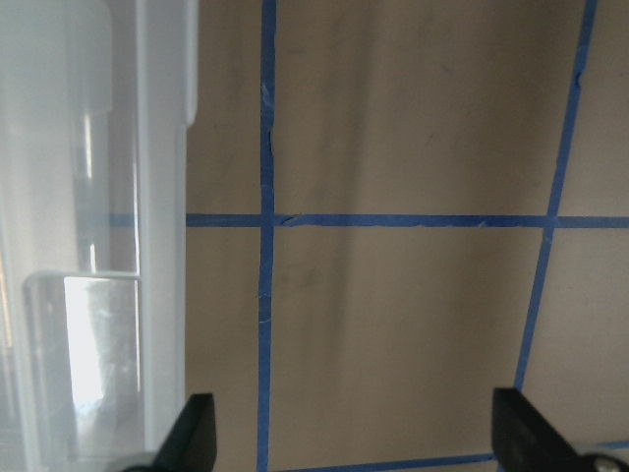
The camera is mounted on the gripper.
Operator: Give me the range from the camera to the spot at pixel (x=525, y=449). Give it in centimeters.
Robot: About 12.2cm.
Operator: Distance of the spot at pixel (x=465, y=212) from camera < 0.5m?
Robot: Yep.
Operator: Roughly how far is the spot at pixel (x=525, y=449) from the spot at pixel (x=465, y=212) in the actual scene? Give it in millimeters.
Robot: About 269mm.
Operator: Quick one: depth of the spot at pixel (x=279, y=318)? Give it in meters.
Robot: About 0.372m.
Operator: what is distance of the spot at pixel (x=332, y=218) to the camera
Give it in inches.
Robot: About 14.0in.
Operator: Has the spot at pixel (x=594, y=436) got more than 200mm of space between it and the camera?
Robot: Yep.
